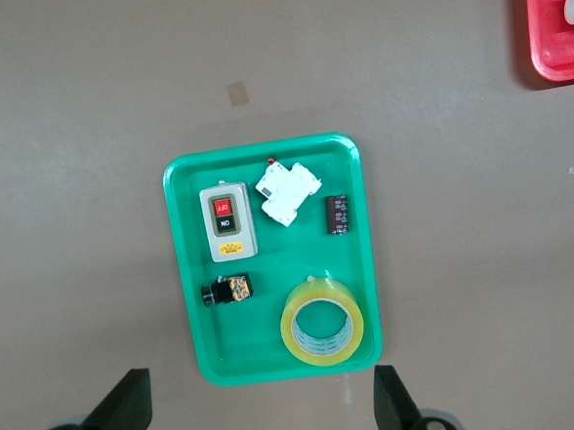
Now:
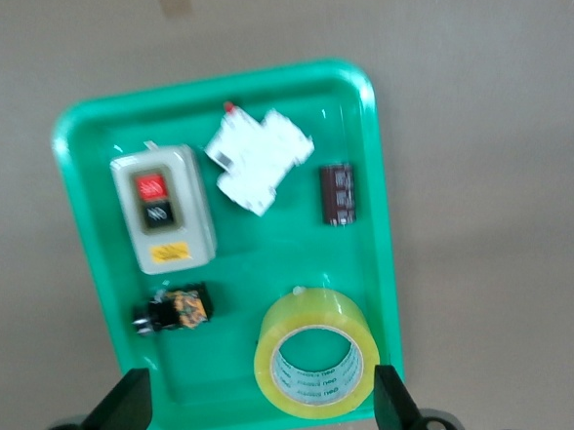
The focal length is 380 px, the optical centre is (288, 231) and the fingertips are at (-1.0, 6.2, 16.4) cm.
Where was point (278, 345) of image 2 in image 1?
[296, 312]
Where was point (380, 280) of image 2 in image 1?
[364, 271]
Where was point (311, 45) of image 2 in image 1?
[321, 123]
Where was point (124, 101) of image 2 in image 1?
[208, 156]
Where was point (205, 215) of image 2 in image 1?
[252, 226]
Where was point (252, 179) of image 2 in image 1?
[283, 204]
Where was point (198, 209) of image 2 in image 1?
[249, 221]
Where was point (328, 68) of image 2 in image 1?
[331, 137]
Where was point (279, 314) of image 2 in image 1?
[297, 293]
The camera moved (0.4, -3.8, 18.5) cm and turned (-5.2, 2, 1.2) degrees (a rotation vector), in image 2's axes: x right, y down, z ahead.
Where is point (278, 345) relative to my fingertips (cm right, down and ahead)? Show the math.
Same point in image 1: (296, 312)
Lens distortion: small
With the camera's turn undone = (296, 312) rotated by (5.2, -2, -1.2) degrees = (284, 276)
Parallax in y = 276 - 345 = -69 px
Pixels from centre = 276 - 231 = 45 px
Depth = (focal length · move down - pixels from centre · move ahead) / parallax = (380 · (-3.8) - 45 · 18.5) / (-69) = (-1444 - 832.5) / (-69) = -2276.5 / (-69) = 33.0 cm
Right of the camera = (x - centre x) · depth / focal length = (278 - 288) · 33.0 / 380 = -0.9 cm
Down from the camera = (y - centre y) · depth / focal length = (345 - 231) · 33.0 / 380 = 9.9 cm
Offset = (right, down, depth) - fingertips = (-0.9, 9.9, 33.0) - (-1.0, 6.2, 16.4) = (0.1, 3.7, 16.6) cm
If I closed now, would that point be between the fingertips? no
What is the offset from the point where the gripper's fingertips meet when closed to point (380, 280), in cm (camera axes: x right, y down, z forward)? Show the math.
Same point in image 1: (364, 271)
Lens distortion: small
With the camera's turn undone = (364, 271) rotated by (5.2, -2, -1.2) degrees = (350, 235)
Parallax in y = 235 - 280 = -45 px
Pixels from centre = 235 - 231 = 4 px
Depth = (focal length · move down - pixels from centre · move ahead) / parallax = (380 · (-3.8) - 4 · 18.5) / (-45) = (-1444 - 74) / (-45) = -1518 / (-45) = 33.7 cm
Right of the camera = (x - centre x) · depth / focal length = (380 - 288) · 33.7 / 380 = 8.2 cm
Down from the camera = (y - centre y) · depth / focal length = (280 - 231) · 33.7 / 380 = 4.3 cm
Offset = (right, down, depth) - fingertips = (8.2, 4.3, 33.7) - (-1.0, 6.2, 16.4) = (9.2, -1.9, 17.3) cm
If I closed now, would that point be between the fingertips? no
